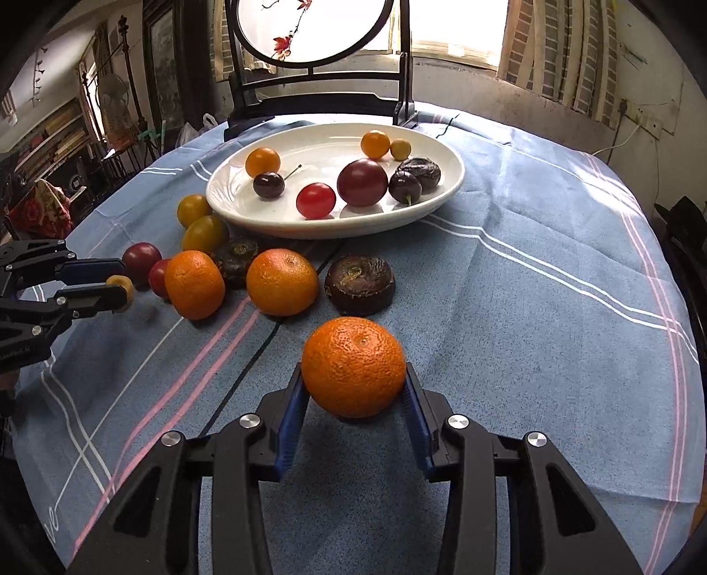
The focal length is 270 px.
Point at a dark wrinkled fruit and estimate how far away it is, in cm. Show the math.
Pixel: (359, 284)
Endpoints: (324, 286), (395, 286)
Apparent size = 395 - 324 = 71 px
True size ~ 4.0 cm
Distance from the camera = focal length * true size / apparent size = 270 * 4.0 / 71 = 15.2 cm
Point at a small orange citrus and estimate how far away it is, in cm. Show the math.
Pixel: (352, 358)
Endpoints: (301, 360), (405, 375)
Apparent size = sqrt((405 - 301)**2 + (375 - 360)**2) = 105 px
True size ~ 4.2 cm
Distance from the camera = focal length * true size / apparent size = 270 * 4.2 / 105 = 10.8 cm
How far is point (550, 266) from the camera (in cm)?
18.2
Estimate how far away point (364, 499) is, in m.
0.097
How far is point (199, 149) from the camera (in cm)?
40.3
